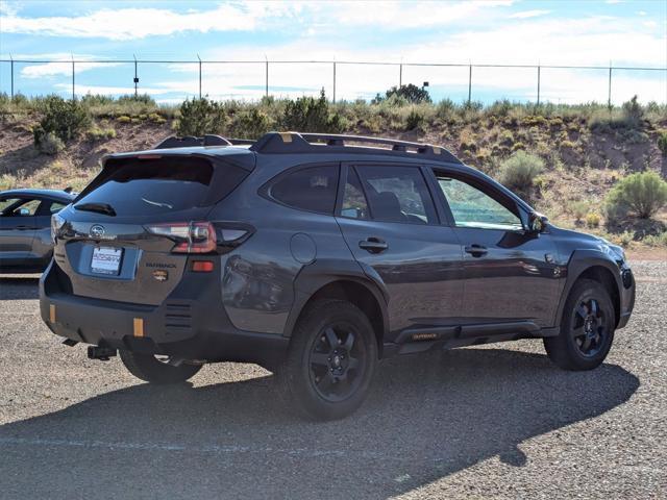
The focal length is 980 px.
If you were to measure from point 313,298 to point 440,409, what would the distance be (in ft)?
4.34

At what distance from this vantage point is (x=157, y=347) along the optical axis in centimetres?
607

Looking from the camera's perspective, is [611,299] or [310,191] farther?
[611,299]

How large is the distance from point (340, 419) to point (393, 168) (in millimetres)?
1953

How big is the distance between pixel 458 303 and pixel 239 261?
2072 mm

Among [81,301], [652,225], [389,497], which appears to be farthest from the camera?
[652,225]

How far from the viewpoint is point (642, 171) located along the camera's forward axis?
3894cm

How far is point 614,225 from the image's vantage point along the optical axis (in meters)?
29.9

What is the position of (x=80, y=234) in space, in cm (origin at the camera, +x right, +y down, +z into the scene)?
(-170, -10, 658)

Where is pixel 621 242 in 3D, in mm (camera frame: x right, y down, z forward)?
(7975, -216, 27047)

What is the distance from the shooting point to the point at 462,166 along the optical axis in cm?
795

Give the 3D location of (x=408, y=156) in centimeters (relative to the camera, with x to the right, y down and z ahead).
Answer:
(57, -72, 750)

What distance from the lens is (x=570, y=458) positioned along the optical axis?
5809 mm

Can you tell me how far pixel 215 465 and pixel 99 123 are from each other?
41831mm

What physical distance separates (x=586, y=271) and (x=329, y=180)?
303cm

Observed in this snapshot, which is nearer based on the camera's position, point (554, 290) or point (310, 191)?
point (310, 191)

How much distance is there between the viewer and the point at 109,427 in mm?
6410

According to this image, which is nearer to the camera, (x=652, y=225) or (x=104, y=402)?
(x=104, y=402)

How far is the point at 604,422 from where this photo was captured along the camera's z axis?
6.68 m

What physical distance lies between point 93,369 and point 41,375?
479 millimetres

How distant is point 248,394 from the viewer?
7.45 metres

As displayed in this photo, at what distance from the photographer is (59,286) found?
679cm

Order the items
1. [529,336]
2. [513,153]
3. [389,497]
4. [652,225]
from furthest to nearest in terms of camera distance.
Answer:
[513,153]
[652,225]
[529,336]
[389,497]
